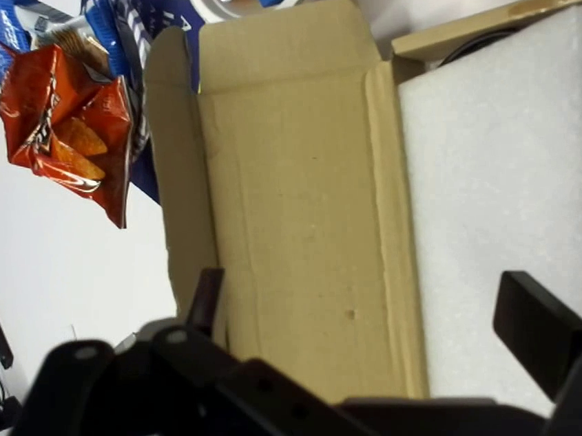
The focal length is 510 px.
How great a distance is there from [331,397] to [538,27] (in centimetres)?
23.1

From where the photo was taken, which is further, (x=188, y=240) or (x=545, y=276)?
(x=188, y=240)

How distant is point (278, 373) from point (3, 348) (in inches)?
44.52

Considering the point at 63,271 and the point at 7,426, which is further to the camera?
the point at 7,426

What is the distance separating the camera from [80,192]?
419 mm

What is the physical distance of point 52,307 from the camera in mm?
814

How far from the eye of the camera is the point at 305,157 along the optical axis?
308 millimetres

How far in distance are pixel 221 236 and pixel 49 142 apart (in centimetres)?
19.4

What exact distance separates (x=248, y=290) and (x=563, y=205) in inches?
7.25

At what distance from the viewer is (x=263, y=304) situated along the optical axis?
1.061 feet

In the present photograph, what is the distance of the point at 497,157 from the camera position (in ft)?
0.782

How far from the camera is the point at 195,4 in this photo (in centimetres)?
37.1

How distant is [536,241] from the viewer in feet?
0.768

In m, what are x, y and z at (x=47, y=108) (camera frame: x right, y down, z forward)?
(-0.210, -0.095, 0.426)

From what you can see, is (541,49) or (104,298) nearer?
(541,49)

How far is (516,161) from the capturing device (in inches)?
9.10

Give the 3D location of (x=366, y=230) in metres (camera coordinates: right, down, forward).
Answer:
(0.044, 0.007, 0.303)
